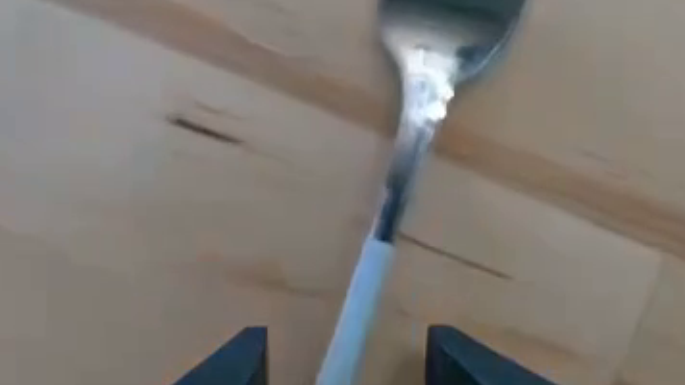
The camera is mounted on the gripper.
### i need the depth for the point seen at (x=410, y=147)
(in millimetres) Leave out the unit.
115

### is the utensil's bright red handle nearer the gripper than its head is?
the handle is nearer the gripper, but it's a pale bluish white, not red.

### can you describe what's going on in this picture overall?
a utensil with a shiny metal head and a pale handle is lying on a light wooden surface with some dark grain marks. its head is cut off at the top of the photo, and two dark gripper fingers show at the bottom edge on either side of the handle. the shot is a bit blurry.

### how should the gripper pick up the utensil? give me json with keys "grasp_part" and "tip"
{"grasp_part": "handle", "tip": "line the jaws up across the handle, close gently and lift slowly so it doesn't twist"}

